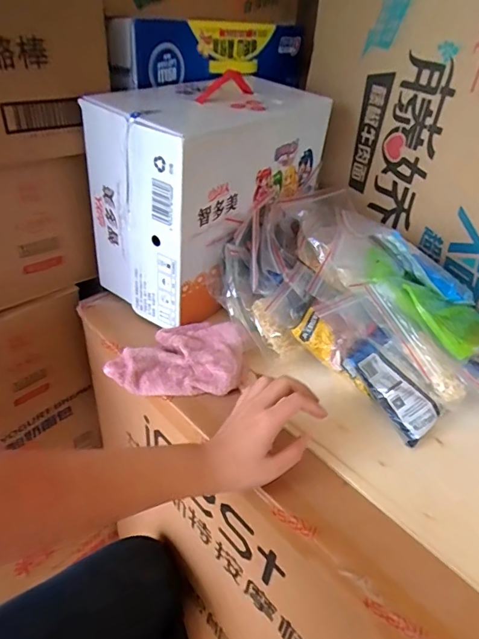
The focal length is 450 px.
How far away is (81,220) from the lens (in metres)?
0.661

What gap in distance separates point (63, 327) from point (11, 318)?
0.079 m

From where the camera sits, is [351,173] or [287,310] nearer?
[287,310]

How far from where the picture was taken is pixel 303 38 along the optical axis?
0.852 metres

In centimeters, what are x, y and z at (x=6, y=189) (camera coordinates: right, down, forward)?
(-28.8, -16.0, 56.0)

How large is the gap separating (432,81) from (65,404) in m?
0.773

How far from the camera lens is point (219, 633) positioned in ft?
2.279

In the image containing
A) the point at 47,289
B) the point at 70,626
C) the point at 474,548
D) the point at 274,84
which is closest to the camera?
the point at 474,548

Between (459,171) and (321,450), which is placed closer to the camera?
(321,450)

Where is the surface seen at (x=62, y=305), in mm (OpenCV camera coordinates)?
(-276, -22, 706)

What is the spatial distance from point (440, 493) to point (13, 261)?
607 mm

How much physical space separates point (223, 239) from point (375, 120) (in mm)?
306

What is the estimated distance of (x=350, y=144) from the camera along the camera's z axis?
753mm

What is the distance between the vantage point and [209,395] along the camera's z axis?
0.559 metres

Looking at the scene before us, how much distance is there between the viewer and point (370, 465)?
1.631 ft

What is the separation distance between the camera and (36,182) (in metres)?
0.583

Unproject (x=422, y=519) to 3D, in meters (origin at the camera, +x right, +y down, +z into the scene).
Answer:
(0.183, 0.199, 0.452)

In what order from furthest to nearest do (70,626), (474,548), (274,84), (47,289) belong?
(274,84), (47,289), (70,626), (474,548)

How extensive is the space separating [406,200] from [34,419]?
2.331 feet

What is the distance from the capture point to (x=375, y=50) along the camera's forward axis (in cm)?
65.8

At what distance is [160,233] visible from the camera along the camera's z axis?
0.561m

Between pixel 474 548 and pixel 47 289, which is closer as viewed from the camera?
pixel 474 548

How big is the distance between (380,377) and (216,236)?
275 millimetres
